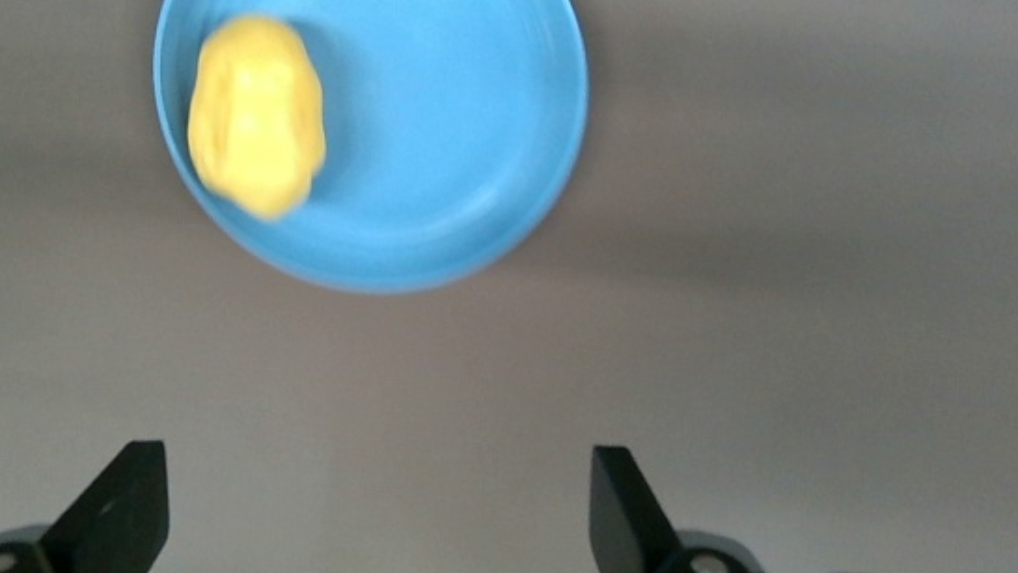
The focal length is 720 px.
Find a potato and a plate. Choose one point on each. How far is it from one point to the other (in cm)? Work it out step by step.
Potato: at (258, 112), depth ≈ 30.2 cm
Plate: at (465, 49), depth ≈ 33.5 cm
Gap across the image ≈ 9.4 cm
Depth gap = 33.5 - 30.2 = 3.3 cm
Distance = sqrt(gap across the image^2 + depth gap^2) = sqrt(9.4^2 + 3.3^2) = 10.0 cm
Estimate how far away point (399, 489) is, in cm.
44.5
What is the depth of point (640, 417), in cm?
41.9
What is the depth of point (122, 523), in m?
0.127
